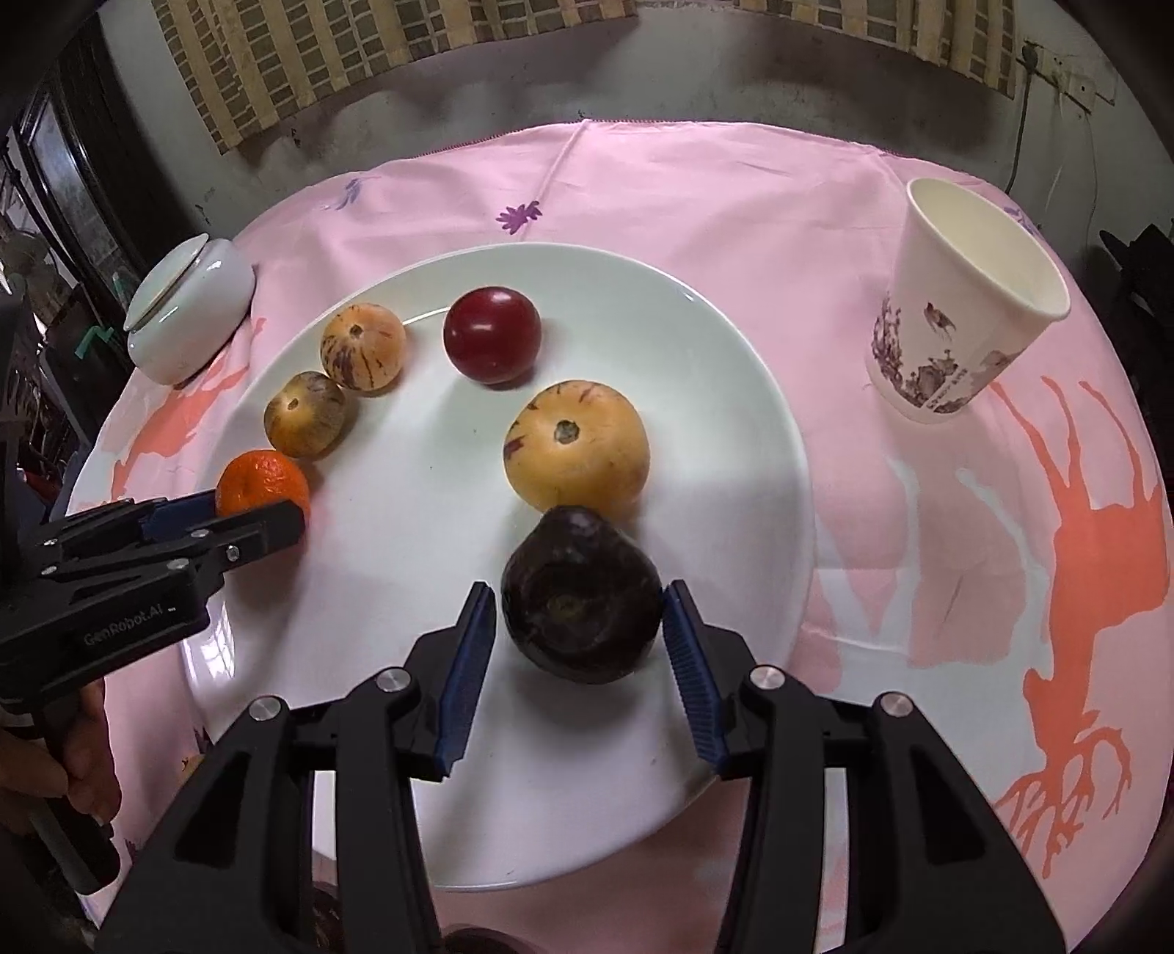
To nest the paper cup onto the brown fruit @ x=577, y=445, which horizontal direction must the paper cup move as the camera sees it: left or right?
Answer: left
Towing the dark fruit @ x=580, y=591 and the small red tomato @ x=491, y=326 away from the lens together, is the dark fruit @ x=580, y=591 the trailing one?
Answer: yes
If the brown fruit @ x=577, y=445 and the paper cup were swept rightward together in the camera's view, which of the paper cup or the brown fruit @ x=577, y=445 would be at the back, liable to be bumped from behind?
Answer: the brown fruit
